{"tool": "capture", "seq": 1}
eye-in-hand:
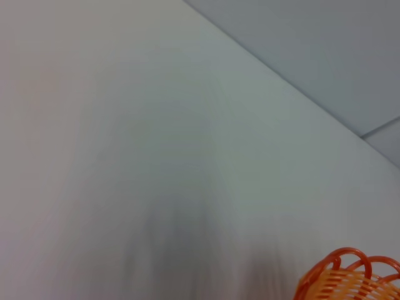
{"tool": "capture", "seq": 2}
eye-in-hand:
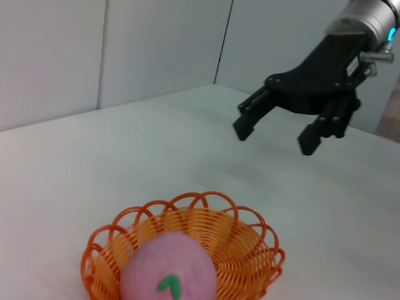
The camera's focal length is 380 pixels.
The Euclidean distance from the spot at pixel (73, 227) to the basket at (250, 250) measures 15.8 cm.
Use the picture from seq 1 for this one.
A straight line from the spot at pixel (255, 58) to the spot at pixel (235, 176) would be 19.4 cm long.
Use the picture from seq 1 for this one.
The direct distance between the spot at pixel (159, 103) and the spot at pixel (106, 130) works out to 5.9 cm.
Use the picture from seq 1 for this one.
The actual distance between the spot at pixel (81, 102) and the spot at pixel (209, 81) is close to 14.2 cm.
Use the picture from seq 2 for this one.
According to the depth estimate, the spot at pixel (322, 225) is 42.5 cm from the camera.
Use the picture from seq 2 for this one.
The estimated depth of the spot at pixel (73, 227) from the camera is 34.1 cm.
